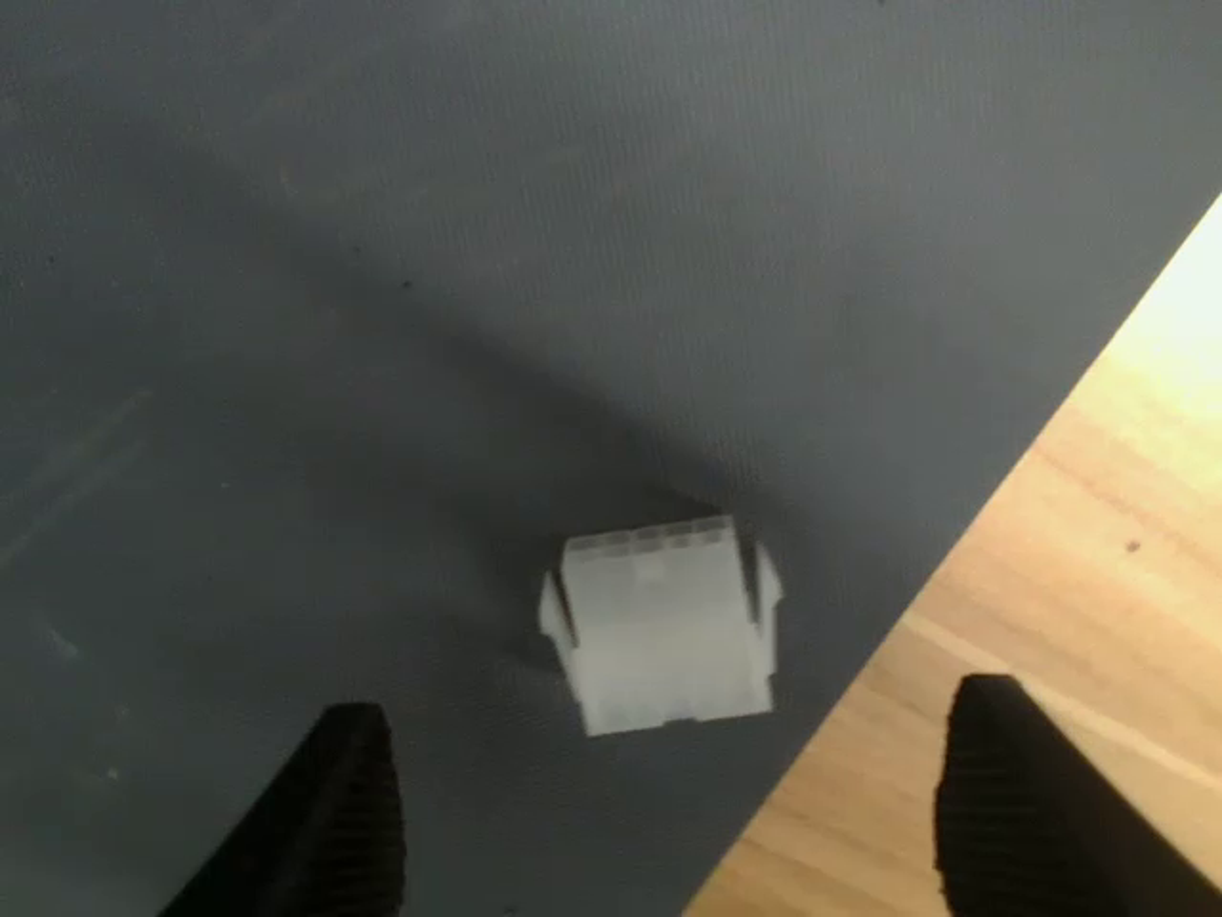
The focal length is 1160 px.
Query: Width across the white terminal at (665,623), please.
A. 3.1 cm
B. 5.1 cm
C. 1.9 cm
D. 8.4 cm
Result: A.
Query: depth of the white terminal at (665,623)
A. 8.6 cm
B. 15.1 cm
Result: B.
